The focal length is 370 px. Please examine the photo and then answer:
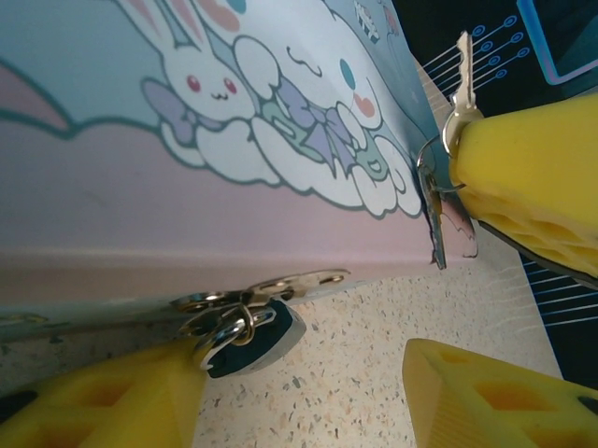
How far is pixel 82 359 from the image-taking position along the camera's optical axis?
0.090 m

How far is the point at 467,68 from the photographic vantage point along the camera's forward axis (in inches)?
3.61

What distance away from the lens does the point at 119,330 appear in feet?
0.324

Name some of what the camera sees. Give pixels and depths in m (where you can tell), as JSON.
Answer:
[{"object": "key", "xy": [462, 70]}, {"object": "small dark teal padlock", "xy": [255, 340]}, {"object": "light-blue cartoon tin", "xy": [140, 177], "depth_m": 0.035}]

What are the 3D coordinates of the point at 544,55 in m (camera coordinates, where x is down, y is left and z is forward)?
(-0.272, -0.397, 0.581)

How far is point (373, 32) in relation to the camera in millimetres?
106

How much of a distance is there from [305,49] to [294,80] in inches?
0.45

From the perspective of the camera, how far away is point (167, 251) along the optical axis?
0.035 m

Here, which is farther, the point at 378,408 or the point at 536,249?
the point at 378,408

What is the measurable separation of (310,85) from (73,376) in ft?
0.233

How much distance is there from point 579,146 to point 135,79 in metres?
0.088

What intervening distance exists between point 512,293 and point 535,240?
1.429 ft

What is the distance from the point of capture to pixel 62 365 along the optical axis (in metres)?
0.086

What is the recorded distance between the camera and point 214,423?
0.109m

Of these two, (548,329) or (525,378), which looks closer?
(525,378)

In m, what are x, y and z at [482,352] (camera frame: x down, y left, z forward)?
(0.111, -0.158, 0.309)

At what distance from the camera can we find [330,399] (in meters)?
0.151

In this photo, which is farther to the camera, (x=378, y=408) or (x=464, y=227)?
(x=378, y=408)
